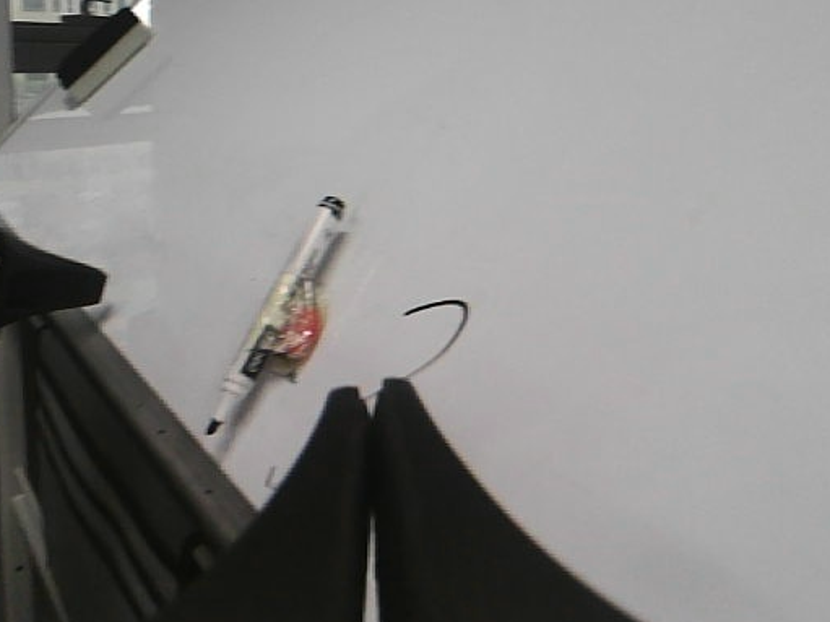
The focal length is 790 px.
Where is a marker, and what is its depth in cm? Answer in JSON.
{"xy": [263, 340], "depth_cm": 40.2}
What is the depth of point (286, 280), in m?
0.415
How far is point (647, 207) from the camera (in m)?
0.338
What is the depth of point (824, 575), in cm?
22.6
